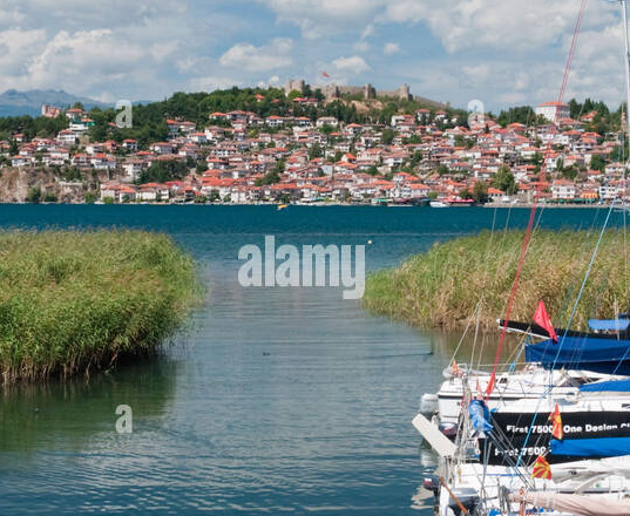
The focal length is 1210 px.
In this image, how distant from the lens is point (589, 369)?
99.2ft

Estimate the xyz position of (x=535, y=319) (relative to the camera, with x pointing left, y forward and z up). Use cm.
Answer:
(-592, 3246, -167)

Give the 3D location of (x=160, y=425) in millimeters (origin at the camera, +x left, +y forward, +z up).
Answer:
(3909, 30289, -4226)

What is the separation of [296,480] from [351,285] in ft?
142

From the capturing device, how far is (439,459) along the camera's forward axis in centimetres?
2590

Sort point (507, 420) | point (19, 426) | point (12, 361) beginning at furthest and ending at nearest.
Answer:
1. point (12, 361)
2. point (19, 426)
3. point (507, 420)

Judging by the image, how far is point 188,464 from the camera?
25.9m

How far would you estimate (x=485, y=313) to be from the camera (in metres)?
46.6

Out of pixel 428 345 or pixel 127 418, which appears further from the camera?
pixel 428 345

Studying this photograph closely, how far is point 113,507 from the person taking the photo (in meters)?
22.5

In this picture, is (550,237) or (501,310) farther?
(550,237)

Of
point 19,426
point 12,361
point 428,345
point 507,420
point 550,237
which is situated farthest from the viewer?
point 550,237

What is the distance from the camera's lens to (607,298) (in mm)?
42414

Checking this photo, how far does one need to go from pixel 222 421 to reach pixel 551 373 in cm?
837

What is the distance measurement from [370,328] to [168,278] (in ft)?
27.6

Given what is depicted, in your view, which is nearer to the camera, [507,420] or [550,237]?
[507,420]

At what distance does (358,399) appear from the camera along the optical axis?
110ft

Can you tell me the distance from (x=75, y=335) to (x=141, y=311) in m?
3.12

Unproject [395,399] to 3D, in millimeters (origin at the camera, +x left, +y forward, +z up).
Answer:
(-2234, 33208, -3909)

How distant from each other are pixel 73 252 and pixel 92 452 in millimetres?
19259

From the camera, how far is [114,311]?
3849cm

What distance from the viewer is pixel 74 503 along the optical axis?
2275 centimetres

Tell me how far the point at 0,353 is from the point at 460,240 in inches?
1134
